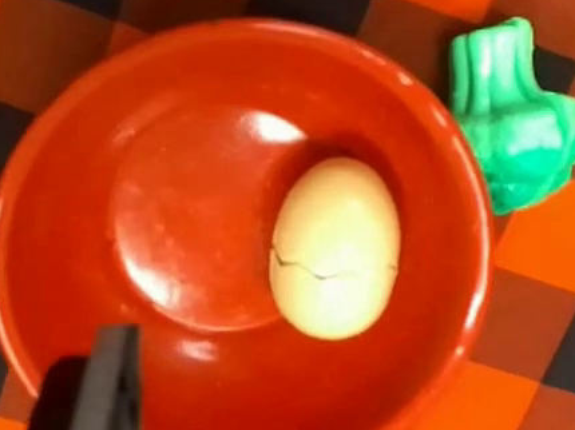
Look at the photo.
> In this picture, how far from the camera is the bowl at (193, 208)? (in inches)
14.4 in
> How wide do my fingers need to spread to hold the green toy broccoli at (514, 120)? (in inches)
1.3 in
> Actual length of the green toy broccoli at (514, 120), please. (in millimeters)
60 mm
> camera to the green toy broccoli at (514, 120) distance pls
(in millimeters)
313 mm
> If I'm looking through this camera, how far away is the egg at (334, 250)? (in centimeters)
32.9 cm
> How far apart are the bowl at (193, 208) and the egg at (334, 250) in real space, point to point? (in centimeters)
6.3 cm
